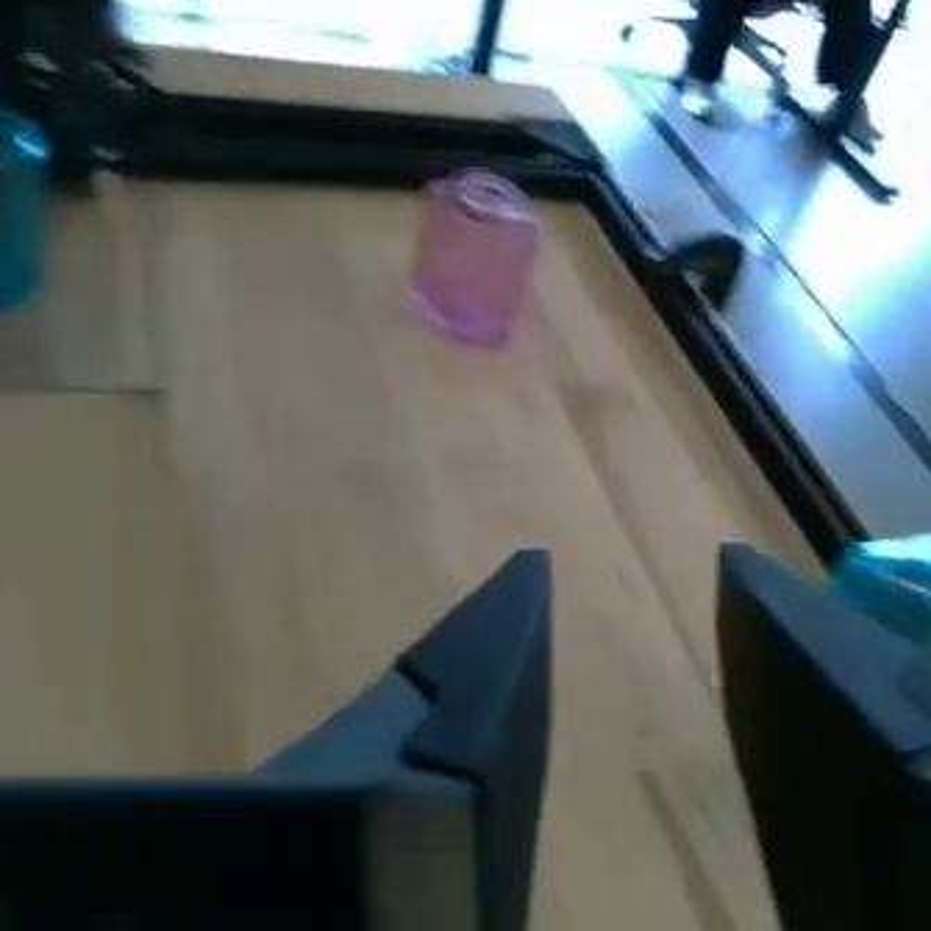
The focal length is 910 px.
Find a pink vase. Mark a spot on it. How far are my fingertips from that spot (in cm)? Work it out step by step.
Where the fingertips would meet: at (637, 589), depth ≈ 10.9 cm
Pink vase: at (482, 226), depth ≈ 46.5 cm
Ahead = object depth − fingertip depth = 46.5 − 10.9 = 35.6 cm
Right of the fingertips ≈ -4.5 cm
Down from the fingertips ≈ -12.5 cm
Straight-line distance = √(ahead² + right² + down²) = √(35.6² + (-4.5)² + (-12.5)²) = 38.0 cm
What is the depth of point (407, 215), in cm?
57.6
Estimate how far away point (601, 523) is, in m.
0.428
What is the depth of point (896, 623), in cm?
30.9
